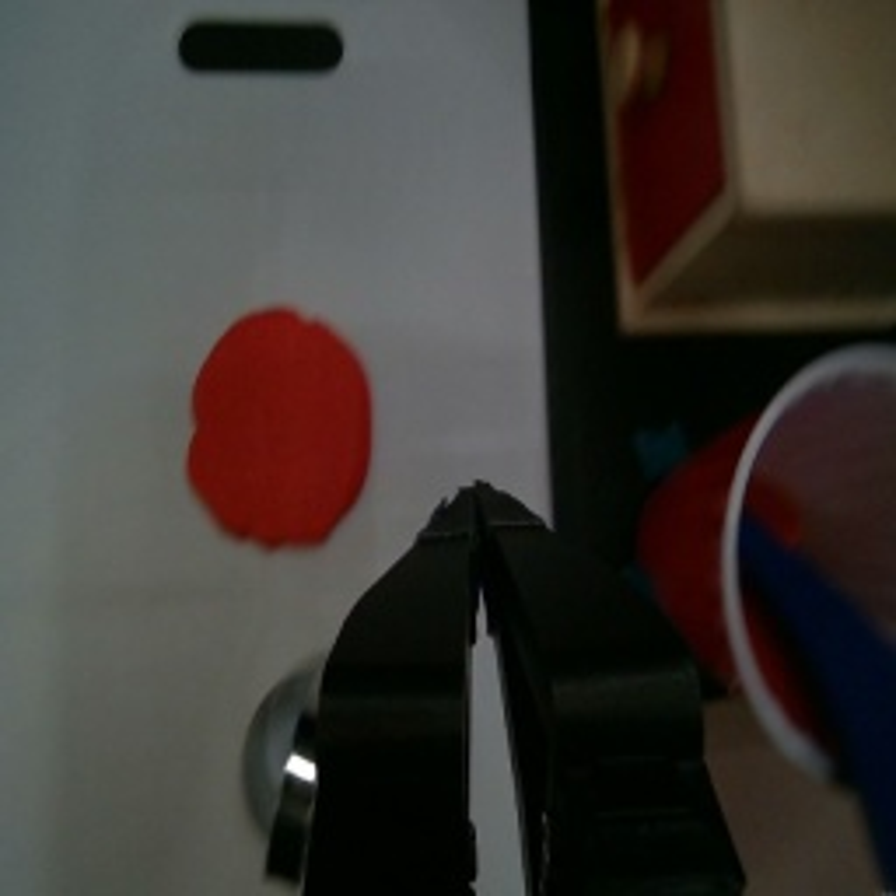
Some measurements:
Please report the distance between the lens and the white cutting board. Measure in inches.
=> Approximately 10.2 in.
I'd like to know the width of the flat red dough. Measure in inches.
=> Approximately 3.1 in.
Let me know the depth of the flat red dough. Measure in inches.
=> Approximately 9.7 in.
